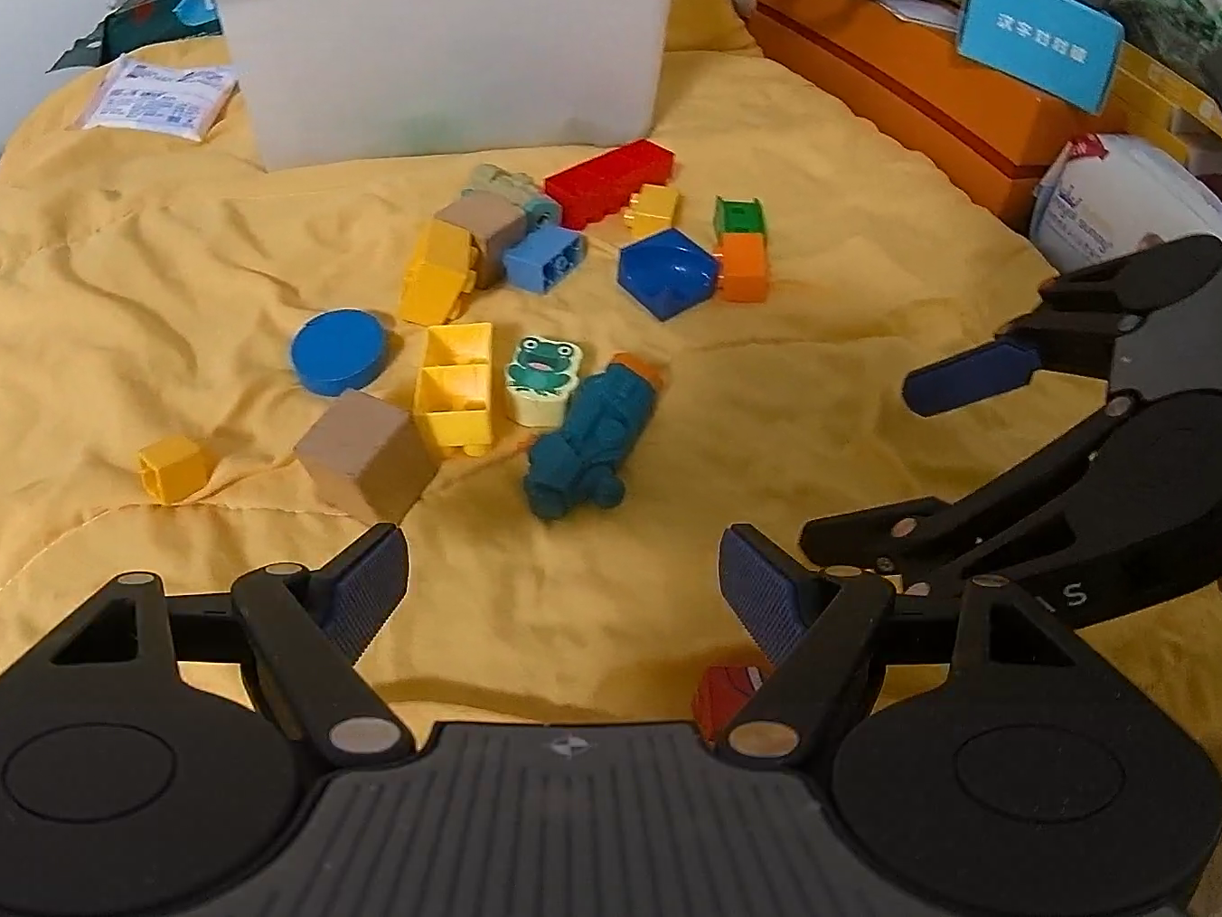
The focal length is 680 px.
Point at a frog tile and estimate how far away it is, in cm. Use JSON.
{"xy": [543, 375], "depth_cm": 23.7}
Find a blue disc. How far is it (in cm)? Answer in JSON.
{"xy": [340, 350], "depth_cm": 25.0}
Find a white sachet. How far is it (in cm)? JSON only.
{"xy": [157, 99], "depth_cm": 39.4}
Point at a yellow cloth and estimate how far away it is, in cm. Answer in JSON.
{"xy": [67, 303], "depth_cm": 25.6}
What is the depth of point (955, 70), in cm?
33.5
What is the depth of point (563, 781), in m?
0.06
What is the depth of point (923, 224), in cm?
33.1
